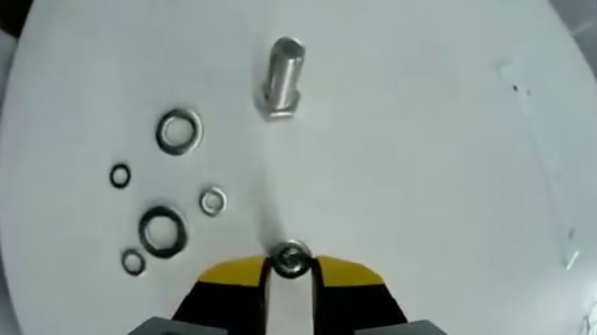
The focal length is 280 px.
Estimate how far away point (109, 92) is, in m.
0.20
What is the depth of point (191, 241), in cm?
16.5
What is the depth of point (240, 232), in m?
0.17
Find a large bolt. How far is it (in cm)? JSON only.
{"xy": [284, 75], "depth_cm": 15.9}
